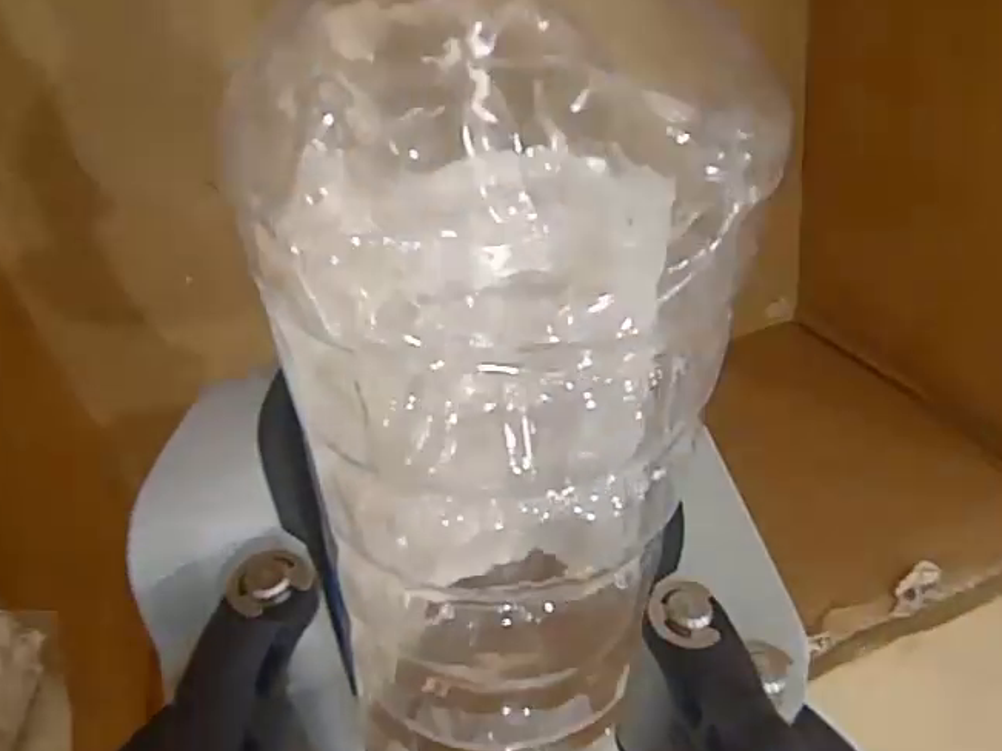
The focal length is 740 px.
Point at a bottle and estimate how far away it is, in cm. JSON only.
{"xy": [508, 142], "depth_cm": 7.1}
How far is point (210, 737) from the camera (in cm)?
7.6
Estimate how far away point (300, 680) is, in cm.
9.2
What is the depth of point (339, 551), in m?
0.102
